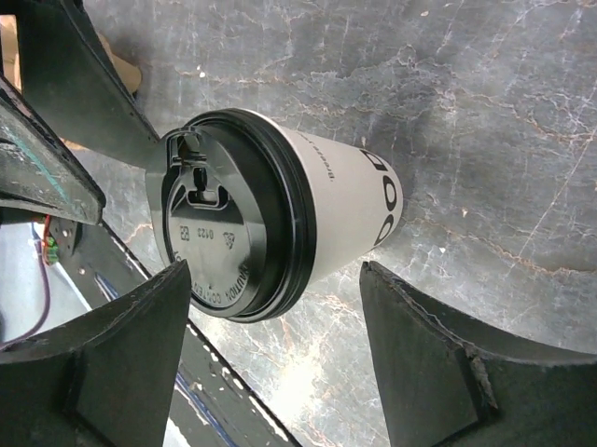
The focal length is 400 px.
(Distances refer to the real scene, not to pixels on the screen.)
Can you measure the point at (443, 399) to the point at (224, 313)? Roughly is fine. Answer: roughly 0.10 metres
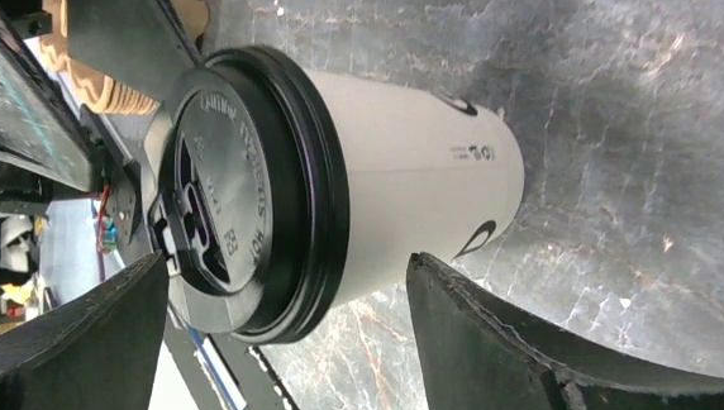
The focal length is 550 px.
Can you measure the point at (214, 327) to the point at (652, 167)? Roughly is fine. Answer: roughly 0.14 metres
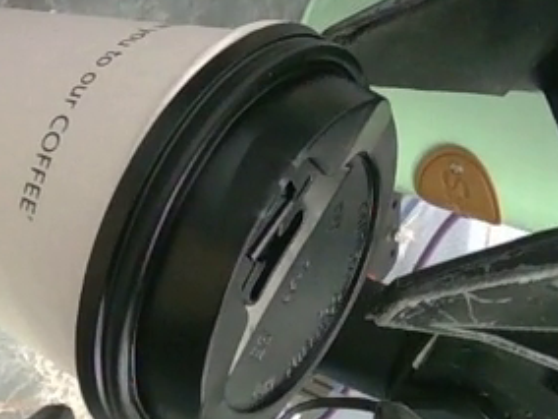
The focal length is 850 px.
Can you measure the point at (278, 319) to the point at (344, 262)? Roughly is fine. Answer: roughly 0.03 metres
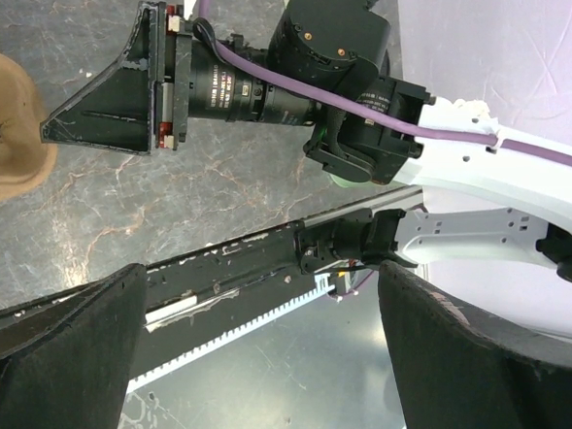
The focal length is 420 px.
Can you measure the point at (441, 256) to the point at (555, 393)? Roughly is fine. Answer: roughly 0.50 metres
